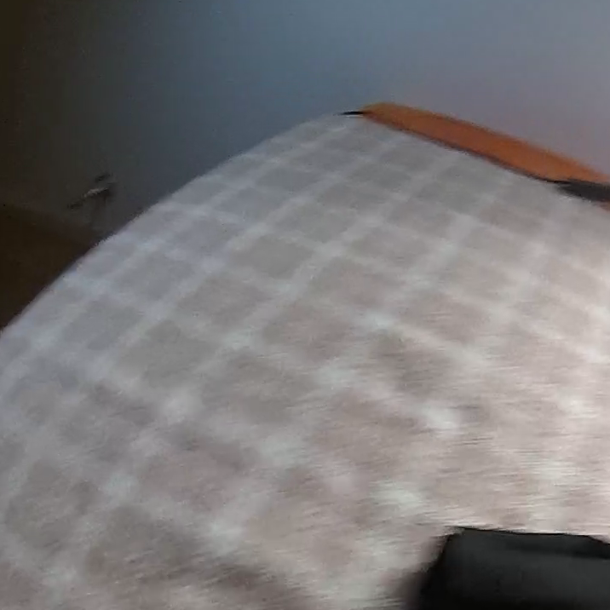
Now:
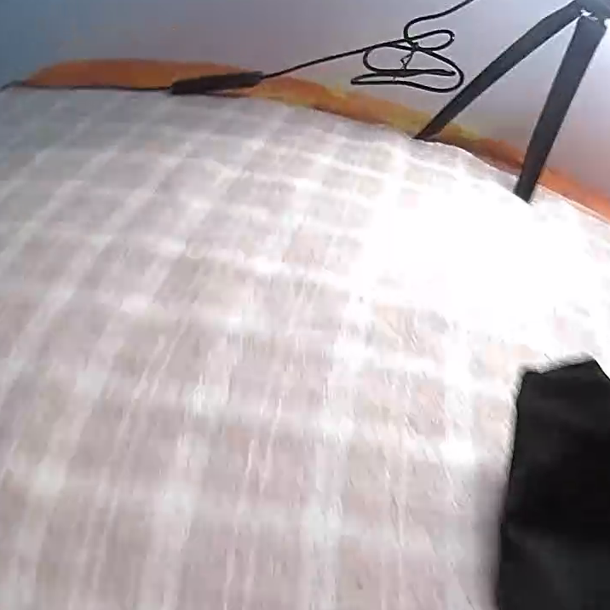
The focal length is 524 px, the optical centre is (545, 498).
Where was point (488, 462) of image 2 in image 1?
out of view
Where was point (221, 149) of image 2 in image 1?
out of view
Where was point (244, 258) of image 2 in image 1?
out of view
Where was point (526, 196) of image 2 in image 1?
out of view
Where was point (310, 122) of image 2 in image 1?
out of view
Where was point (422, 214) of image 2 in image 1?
out of view
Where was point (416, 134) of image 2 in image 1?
out of view
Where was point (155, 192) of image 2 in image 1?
out of view
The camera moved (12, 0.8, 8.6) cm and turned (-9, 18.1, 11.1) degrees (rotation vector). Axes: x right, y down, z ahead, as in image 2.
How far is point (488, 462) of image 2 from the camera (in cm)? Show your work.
Match in image 1: out of view, so can't triangulate
Depth ~ 20.1 cm
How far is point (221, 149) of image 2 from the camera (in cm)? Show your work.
Match in image 1: out of view, so can't triangulate
Depth ~ 20.4 cm
